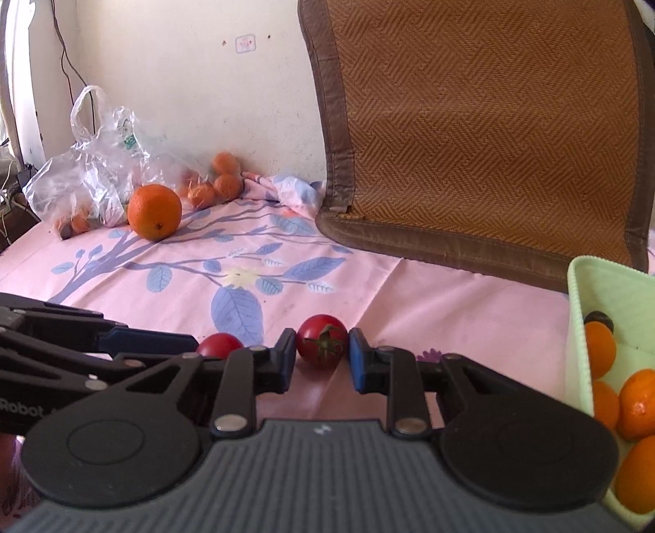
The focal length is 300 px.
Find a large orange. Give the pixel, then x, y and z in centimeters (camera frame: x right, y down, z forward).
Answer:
[154,211], at (-17.5, -5.4, 28.8)

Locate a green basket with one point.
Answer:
(589,287)

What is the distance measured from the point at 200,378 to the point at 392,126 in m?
0.294

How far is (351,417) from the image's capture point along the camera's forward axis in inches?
5.23

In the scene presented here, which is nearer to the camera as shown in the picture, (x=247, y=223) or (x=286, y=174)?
(x=247, y=223)

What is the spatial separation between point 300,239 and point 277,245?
2.4cm

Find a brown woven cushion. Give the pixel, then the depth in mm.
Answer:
[482,131], 244 mm

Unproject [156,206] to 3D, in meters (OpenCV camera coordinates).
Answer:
(-0.174, -0.060, 0.290)

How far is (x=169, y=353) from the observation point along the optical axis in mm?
146

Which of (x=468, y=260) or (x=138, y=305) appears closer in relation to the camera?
(x=138, y=305)

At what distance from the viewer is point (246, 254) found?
0.274 metres

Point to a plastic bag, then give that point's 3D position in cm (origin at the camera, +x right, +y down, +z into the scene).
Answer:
(88, 181), at (-36.1, -12.8, 36.6)

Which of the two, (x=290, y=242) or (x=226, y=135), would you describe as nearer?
(x=290, y=242)

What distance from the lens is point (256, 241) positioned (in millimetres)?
297

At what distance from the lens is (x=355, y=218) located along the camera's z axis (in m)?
0.302

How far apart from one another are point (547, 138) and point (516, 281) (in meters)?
0.143

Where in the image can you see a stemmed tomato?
(321, 339)

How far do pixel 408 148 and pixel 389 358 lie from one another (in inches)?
10.32

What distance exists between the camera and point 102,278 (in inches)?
9.77

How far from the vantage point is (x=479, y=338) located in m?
0.167

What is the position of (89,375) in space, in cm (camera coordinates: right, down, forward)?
(-7.5, 3.7, 7.4)

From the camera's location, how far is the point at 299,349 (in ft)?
0.477
